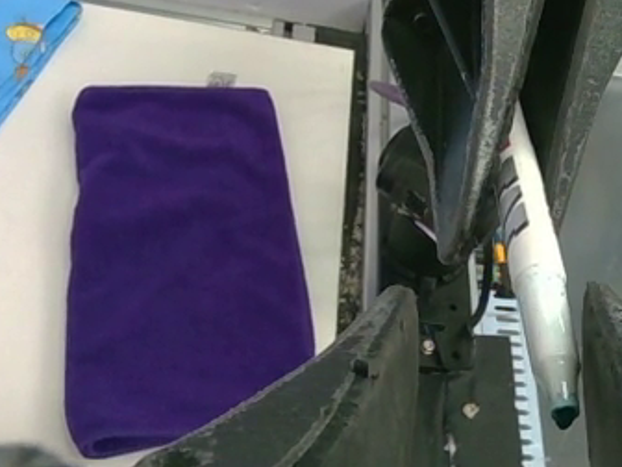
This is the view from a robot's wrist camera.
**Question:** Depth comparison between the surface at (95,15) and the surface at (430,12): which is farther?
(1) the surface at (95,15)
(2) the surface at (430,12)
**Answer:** (1)

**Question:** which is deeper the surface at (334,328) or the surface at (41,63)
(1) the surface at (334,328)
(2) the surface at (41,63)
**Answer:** (2)

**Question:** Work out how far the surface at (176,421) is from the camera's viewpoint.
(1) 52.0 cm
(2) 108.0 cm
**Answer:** (1)

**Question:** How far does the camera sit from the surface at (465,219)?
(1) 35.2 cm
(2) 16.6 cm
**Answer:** (2)

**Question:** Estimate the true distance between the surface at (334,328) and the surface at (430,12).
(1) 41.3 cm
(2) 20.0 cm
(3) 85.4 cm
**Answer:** (1)

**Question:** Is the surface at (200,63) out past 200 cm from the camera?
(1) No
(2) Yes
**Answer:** (1)

